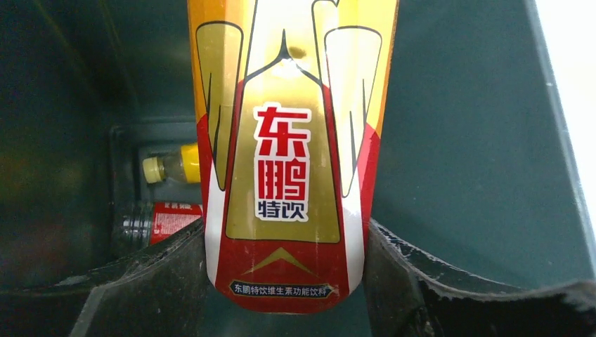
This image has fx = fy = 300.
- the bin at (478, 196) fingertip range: 16.3 cm
